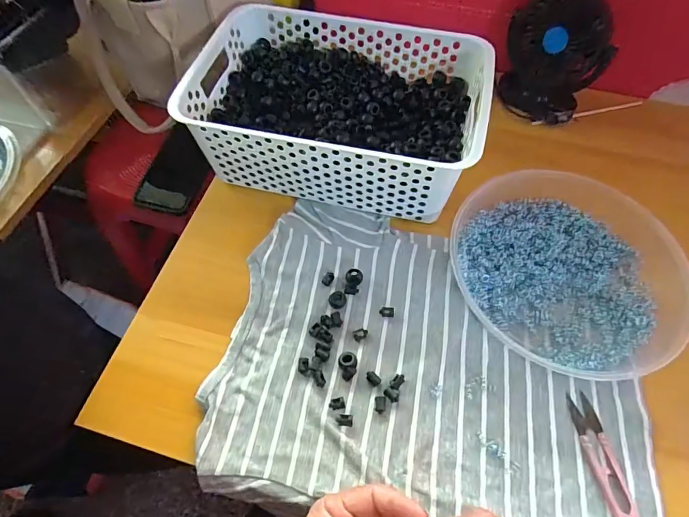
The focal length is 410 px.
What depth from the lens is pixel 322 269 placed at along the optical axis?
0.438m

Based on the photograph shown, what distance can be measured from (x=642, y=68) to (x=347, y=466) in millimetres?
701

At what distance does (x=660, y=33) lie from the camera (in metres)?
0.578

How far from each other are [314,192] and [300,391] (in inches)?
8.32

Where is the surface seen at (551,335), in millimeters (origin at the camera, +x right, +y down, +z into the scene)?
(200, 74, 394)

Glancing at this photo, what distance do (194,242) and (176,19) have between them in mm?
263

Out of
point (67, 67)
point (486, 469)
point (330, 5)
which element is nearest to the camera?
point (486, 469)

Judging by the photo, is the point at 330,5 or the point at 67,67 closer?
the point at 330,5

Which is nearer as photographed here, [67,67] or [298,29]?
[298,29]

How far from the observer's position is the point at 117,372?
15.78 inches

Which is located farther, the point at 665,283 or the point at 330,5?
the point at 330,5

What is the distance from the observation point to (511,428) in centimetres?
36.3

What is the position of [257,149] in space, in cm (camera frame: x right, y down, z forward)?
(-8.7, -10.9, 41.0)

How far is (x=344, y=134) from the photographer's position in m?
0.447

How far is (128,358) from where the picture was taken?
409 millimetres

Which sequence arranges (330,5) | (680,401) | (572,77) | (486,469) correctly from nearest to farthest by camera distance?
(486,469), (680,401), (572,77), (330,5)

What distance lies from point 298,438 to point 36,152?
56.6 cm

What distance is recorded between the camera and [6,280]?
0.966 feet

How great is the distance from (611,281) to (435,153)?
22.4cm

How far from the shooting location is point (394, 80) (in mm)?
505

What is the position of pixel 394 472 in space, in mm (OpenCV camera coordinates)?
(42, 180, 346)

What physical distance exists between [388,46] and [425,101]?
8.0 centimetres

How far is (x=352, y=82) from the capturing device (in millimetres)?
497
